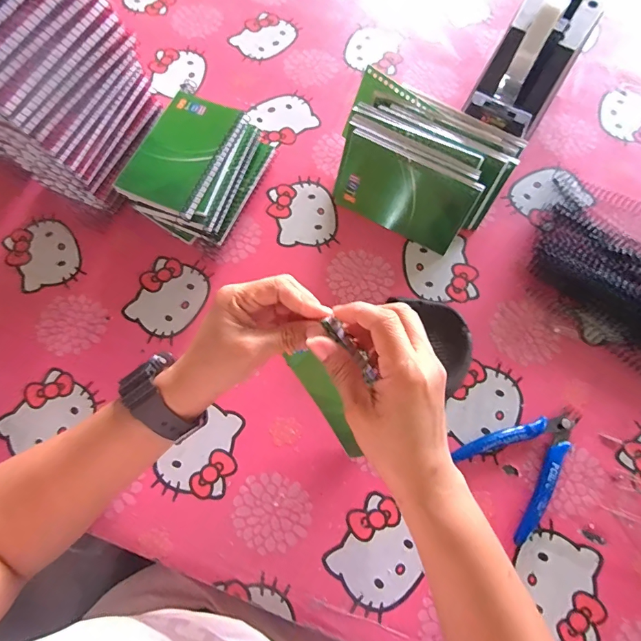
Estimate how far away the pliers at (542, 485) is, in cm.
34.8
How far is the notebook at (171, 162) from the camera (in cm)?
40.5
